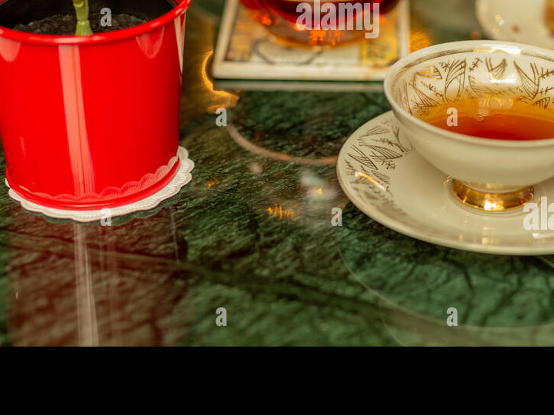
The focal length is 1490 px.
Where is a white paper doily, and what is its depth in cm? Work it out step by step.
Location: (121, 208)
Edges: (23, 208), (191, 180)
Size in the image = sqrt((191 - 23)^2 + (208 - 180)^2) = 170 px
Real size ≈ 8.1 cm
Distance = focal length * real size / size in the image = 1490 * 8.1 / 170 = 71.0 cm
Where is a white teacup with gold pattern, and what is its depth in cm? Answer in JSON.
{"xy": [511, 114], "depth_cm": 71.3}
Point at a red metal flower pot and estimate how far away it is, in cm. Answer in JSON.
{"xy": [87, 98], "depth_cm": 67.7}
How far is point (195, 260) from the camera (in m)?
0.671
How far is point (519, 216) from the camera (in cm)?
68.0
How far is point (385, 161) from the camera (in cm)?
71.4
